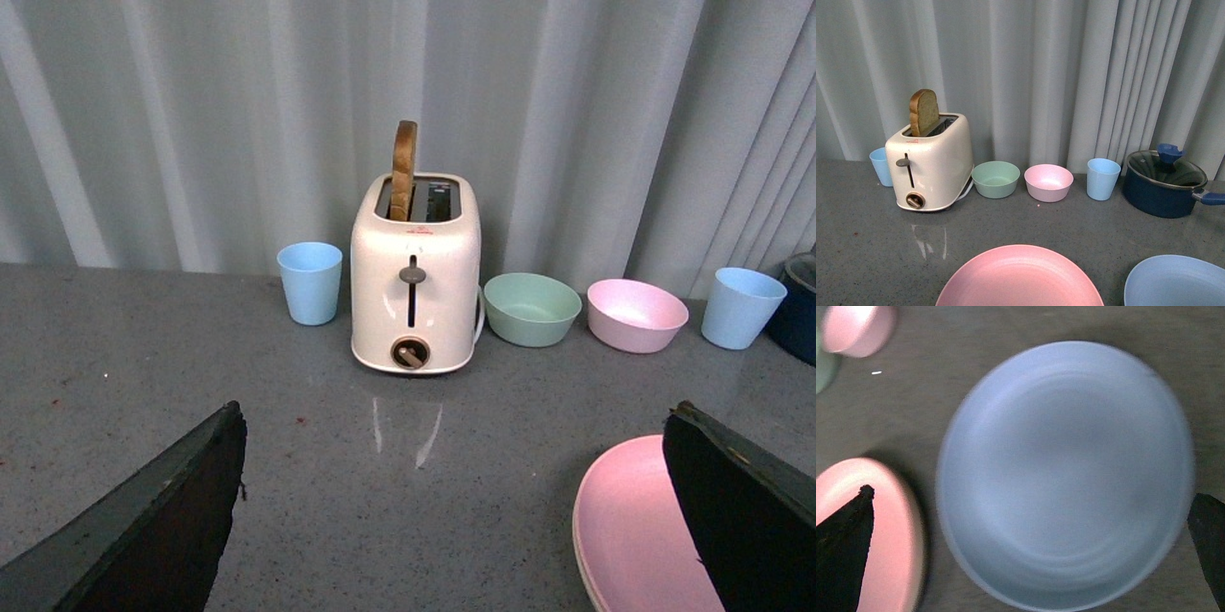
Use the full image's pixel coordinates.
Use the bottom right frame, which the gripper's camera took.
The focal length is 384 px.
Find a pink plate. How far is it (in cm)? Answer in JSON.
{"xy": [885, 538], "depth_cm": 40.8}
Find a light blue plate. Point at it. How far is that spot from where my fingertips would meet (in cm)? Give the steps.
Where the fingertips would meet: pixel (1026, 504), depth ≈ 10.0 cm
Light blue plate: pixel (1064, 472), depth ≈ 32.7 cm
Ahead = object depth − fingertip depth = 32.7 − 10.0 = 22.7 cm
Right of the fingertips ≈ 5.0 cm
Down from the fingertips ≈ 2.3 cm
Total distance = √(ahead² + right² + down²) = √(22.7² + 5.0² + 2.3²) = 23.4 cm
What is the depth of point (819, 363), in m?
0.587
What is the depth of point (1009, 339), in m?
0.424
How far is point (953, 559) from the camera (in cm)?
36.5
